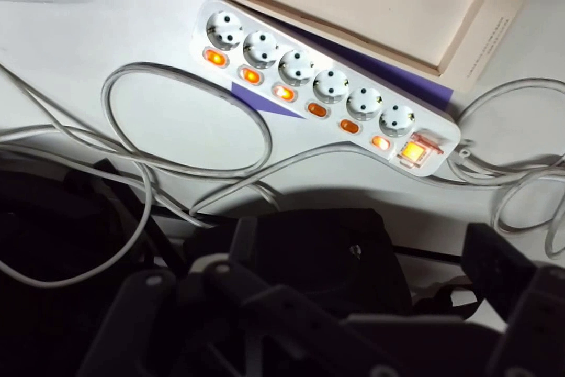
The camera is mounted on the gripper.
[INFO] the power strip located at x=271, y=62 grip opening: 3 inches
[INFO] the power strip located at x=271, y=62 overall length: 12 inches
